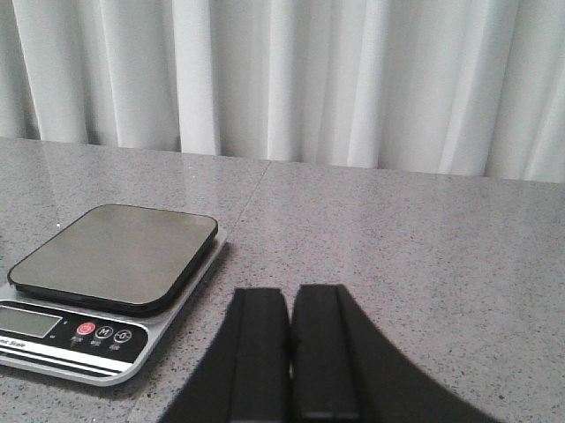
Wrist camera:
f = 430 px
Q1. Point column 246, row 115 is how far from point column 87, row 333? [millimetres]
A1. 474 mm.

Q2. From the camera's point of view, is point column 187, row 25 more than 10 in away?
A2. Yes.

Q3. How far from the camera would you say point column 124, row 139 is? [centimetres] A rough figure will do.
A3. 74 cm.

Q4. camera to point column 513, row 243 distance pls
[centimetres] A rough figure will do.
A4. 48 cm.

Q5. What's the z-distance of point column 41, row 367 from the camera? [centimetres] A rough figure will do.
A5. 28 cm.

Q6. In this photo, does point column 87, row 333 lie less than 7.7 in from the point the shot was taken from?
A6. No.

